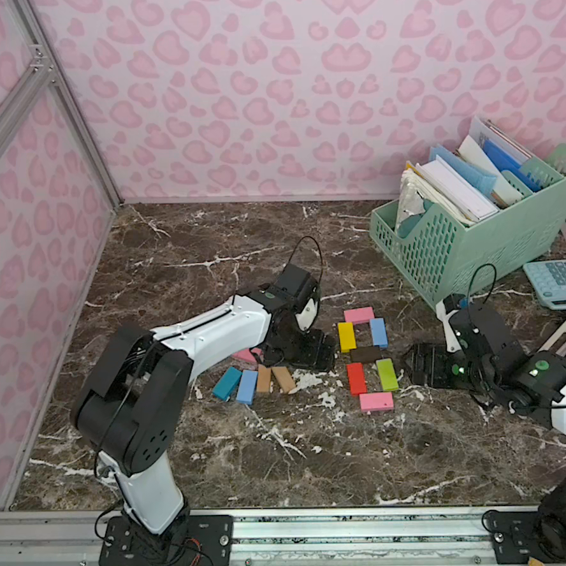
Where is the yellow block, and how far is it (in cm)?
(348, 338), 97.3 cm
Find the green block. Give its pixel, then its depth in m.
(389, 381), 0.908 m
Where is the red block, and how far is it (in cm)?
(356, 371), 92.7 cm
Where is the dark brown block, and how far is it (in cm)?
(360, 354), 95.9 cm
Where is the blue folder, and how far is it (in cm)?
(503, 159), 99.5 cm
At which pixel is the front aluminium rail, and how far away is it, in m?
(18, 552), 0.748 m
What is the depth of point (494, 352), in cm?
62.2
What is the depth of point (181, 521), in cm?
66.7
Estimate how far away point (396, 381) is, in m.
0.91
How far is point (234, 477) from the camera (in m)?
0.82
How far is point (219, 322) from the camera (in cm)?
59.2
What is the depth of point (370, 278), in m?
1.08
